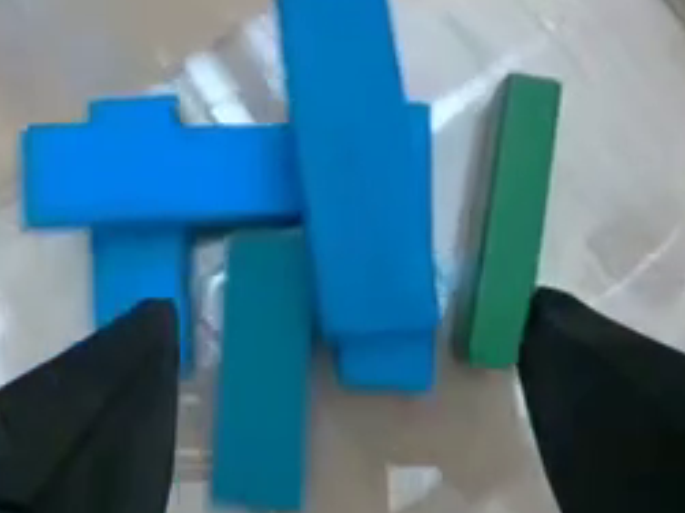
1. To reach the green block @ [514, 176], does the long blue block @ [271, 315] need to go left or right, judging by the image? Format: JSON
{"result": "right"}
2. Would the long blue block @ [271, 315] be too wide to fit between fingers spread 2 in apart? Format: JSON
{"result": false}
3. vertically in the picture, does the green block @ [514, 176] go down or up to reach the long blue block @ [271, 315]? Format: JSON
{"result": "down"}
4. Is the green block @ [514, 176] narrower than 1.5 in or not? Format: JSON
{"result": true}
